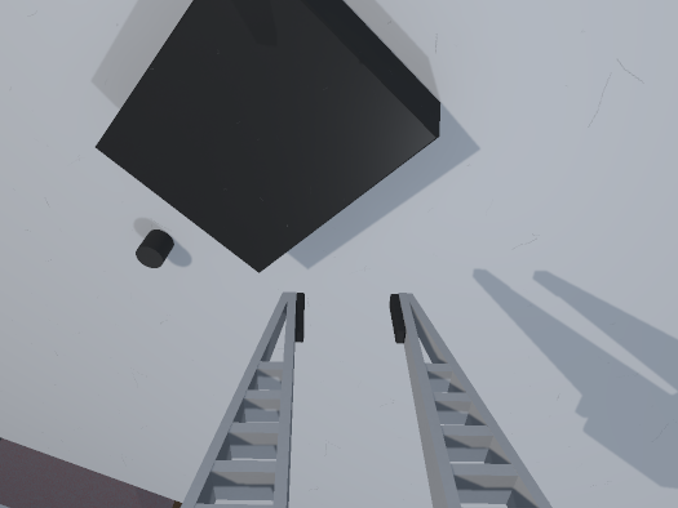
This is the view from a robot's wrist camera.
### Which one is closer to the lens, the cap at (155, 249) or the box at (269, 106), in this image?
Should be the box.

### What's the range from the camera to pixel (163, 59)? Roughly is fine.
Around 17 cm.

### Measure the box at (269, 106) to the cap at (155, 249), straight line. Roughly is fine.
Estimated: 12 cm.

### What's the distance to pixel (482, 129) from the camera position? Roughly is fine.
Roughly 20 cm from the viewpoint.

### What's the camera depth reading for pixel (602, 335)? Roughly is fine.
I'd say 27 cm.

